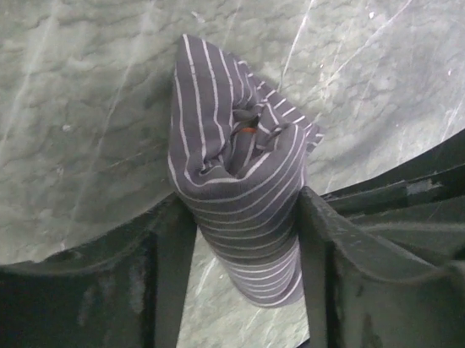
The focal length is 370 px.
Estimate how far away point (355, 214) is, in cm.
17.4
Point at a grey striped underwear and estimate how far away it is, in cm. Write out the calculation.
Position in the image: (243, 140)
Edges: (168, 164), (304, 181)
Apparent size = √((304 - 168)² + (181 - 164)²) = 137 px
Actual size ≈ 4.9 cm
Distance from the camera = focal length × actual size / apparent size = 370 × 4.9 / 137 = 13.2 cm
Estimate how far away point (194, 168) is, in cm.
12.2
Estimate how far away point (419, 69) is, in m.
0.273
